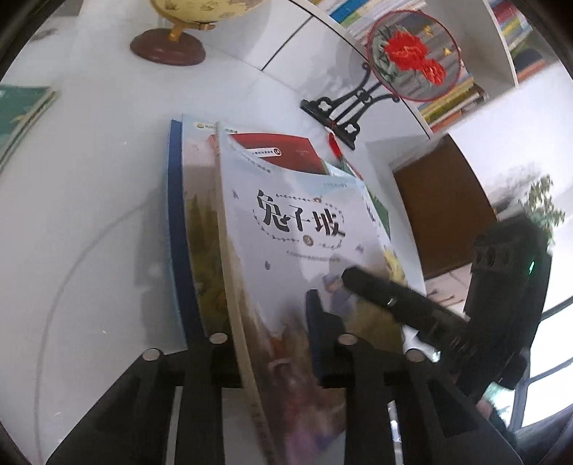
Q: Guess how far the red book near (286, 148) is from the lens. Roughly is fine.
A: 25 cm
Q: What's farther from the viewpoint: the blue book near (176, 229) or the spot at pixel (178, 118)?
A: the spot at pixel (178, 118)
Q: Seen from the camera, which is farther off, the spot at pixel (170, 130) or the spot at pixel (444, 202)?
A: the spot at pixel (444, 202)
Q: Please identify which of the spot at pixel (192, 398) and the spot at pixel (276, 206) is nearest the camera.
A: the spot at pixel (192, 398)
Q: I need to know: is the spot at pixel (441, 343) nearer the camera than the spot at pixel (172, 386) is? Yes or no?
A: no
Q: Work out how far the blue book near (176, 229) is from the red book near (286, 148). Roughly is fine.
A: 16 cm
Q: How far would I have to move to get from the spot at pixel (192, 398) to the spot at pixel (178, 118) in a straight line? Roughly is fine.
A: 24 cm
